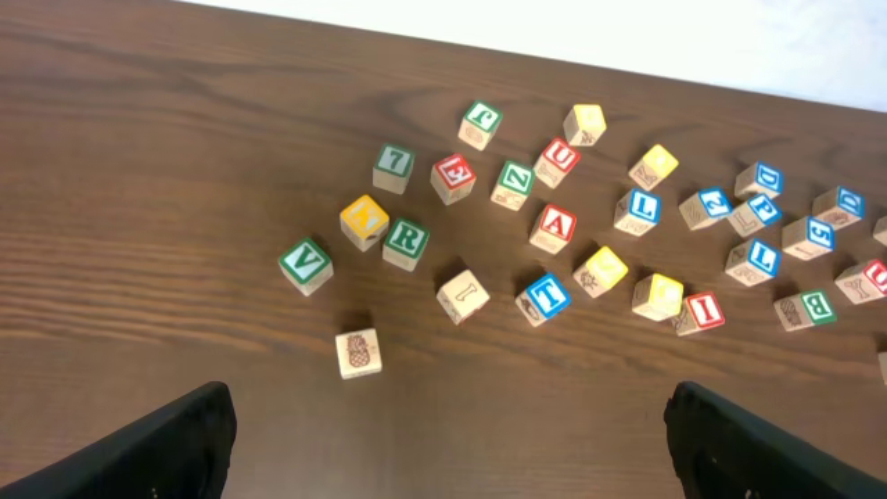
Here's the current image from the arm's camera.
Between the plain cube near (358, 352) and the yellow-faced cube near (363, 219), my fingertips are closest to the plain cube.
